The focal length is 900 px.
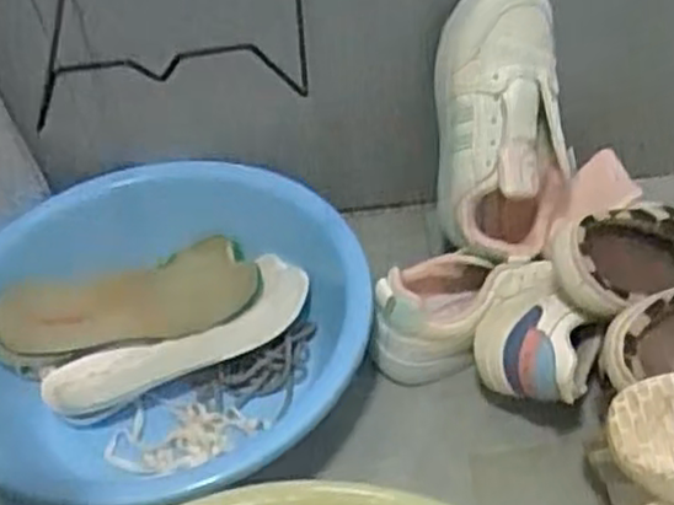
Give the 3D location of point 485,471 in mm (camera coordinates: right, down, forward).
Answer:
(121, 179, 734)

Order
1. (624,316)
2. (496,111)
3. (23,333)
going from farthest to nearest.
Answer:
(23,333) → (496,111) → (624,316)

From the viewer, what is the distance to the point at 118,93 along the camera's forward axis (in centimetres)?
102.5

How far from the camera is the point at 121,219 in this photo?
33.00 inches

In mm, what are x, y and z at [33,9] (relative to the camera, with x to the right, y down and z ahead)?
(-235, -191, 734)

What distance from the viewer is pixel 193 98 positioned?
0.996 metres

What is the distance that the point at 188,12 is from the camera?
76.5cm

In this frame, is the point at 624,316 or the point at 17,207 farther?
the point at 17,207

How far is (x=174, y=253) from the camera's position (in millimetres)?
858

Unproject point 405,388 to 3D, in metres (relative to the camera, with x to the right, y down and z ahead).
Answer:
(0.058, 0.114, 0.758)

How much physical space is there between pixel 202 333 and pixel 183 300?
39mm

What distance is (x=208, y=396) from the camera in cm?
77.9

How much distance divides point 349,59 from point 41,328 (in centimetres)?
38.9

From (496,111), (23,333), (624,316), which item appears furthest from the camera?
(23,333)

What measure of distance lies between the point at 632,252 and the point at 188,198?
0.397m

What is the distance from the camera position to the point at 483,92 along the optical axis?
0.721m

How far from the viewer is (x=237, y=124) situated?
104.3 cm

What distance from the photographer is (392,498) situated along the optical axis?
0.531 meters

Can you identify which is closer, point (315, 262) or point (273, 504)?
point (273, 504)

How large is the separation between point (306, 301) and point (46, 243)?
233 mm

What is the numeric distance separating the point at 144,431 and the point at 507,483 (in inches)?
11.79

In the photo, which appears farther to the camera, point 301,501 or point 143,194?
point 143,194

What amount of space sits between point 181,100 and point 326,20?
21.7 centimetres
